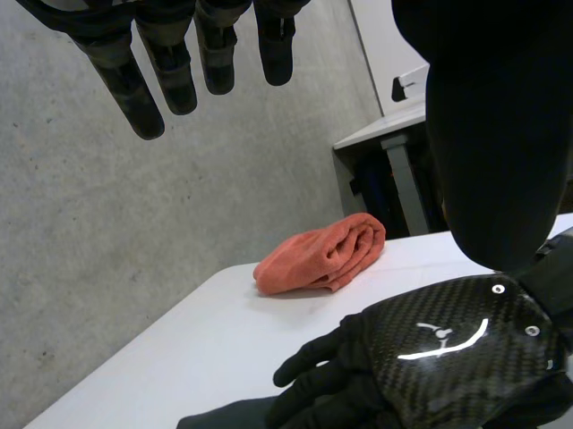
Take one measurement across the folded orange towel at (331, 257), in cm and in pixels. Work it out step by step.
Actual span ≈ 24.9 cm
Opposite edges: (256, 284), (385, 238)
Span in pixels = √((385 − 256)² + (284 − 238)²) = 137 px
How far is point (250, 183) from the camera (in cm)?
112.2
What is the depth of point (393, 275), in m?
0.554
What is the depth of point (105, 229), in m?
0.694
